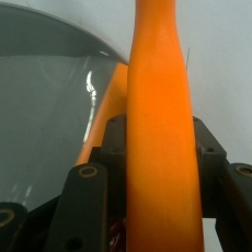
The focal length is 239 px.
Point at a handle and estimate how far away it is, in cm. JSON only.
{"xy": [157, 71], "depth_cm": 8.7}
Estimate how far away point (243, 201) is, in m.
0.059
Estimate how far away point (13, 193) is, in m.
0.135
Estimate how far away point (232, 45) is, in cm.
16.8
